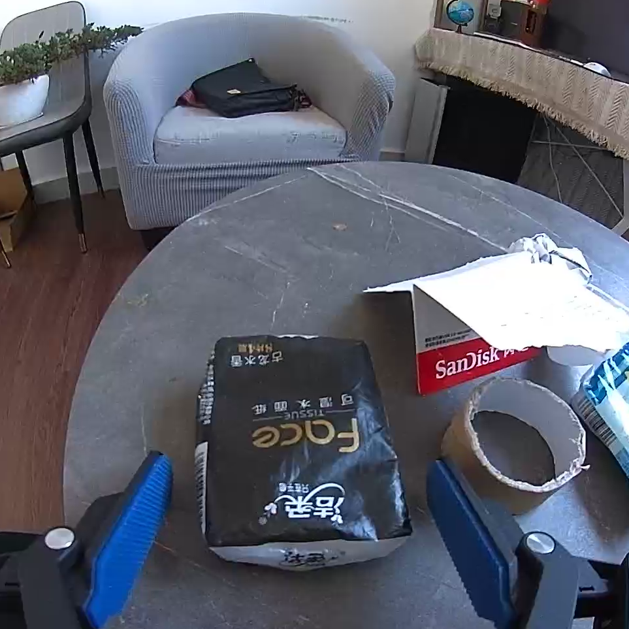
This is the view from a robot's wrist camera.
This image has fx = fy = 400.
If a detector's box for the plant seen at x=25, y=103 landed squarely on the black tissue pack seen at x=300, y=443, is the box displaced to the right or left of where it belongs?

right

Is the black tissue pack seen at x=300, y=443 the wrong answer to 'which is more to the left in this image, the black tissue pack seen at x=300, y=443 or the plant seen at x=25, y=103?'

yes

